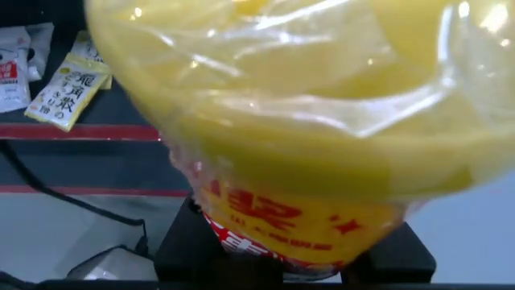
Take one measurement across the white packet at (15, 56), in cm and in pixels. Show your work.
Actual span ~ 21.0 cm
Endpoints: (15, 26), (15, 109)
Apparent span = 109 - 26 = 83 px
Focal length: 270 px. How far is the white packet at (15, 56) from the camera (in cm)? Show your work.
Depth = focal length * actual span / apparent span = 270 * 21.0 / 83 = 68.3 cm
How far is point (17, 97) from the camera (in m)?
0.63
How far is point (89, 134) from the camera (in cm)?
62.5
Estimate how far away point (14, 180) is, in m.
0.99
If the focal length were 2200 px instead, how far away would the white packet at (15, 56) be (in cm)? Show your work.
Depth = focal length * actual span / apparent span = 2200 * 21.0 / 83 = 556.6 cm
